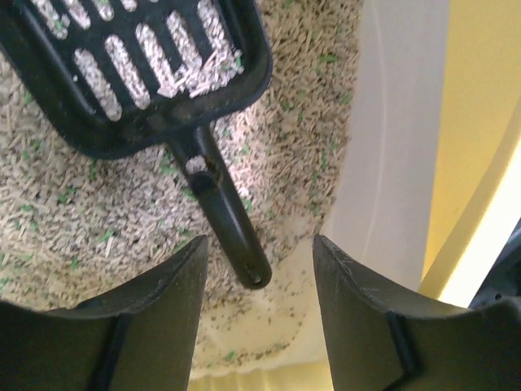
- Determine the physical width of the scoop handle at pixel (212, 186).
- 2.0 cm
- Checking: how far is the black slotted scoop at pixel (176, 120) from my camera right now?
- 15.5 cm
